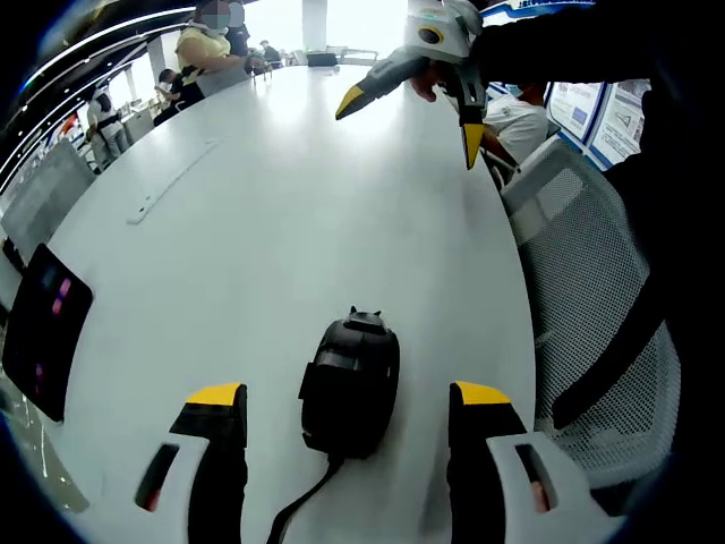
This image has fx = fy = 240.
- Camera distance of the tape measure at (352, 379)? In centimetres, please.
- 10.1 centimetres
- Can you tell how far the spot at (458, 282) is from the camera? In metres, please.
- 0.246 metres
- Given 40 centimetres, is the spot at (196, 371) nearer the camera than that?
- Yes
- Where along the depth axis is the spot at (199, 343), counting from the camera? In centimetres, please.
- 18.8 centimetres
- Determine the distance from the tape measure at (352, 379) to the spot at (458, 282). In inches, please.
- 7.4 inches
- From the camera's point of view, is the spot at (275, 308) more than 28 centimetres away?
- No
